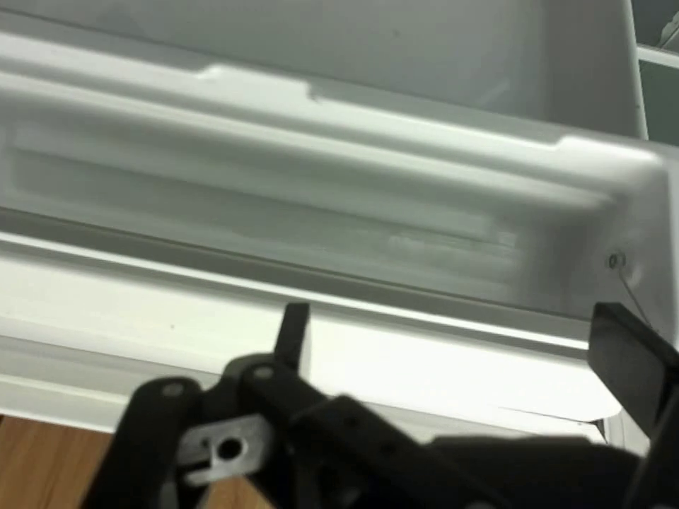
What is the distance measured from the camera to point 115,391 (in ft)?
0.904

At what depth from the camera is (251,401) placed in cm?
10.9

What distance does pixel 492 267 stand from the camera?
1.063ft

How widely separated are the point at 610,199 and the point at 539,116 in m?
0.140

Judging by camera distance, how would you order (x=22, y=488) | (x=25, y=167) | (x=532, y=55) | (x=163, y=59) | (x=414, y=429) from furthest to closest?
(x=532, y=55)
(x=22, y=488)
(x=25, y=167)
(x=414, y=429)
(x=163, y=59)

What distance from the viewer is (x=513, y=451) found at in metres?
0.093

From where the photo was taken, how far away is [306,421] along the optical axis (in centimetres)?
9.2

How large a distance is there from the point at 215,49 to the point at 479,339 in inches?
11.84

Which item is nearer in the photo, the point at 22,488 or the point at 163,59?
the point at 163,59

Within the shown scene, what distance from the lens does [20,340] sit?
0.281 metres

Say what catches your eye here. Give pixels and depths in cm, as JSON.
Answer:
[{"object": "small round pivot", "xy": [615, 260], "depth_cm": 27.7}]

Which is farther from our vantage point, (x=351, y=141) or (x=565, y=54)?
(x=565, y=54)

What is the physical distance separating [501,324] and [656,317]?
0.077 meters

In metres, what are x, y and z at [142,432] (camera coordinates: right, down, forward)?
(-0.036, 0.033, 0.096)

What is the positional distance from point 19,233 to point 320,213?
16.7cm

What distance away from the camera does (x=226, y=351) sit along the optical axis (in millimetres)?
269

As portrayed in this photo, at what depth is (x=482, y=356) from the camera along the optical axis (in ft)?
0.783

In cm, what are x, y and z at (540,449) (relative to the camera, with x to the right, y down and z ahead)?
(3.6, 3.5, 9.3)
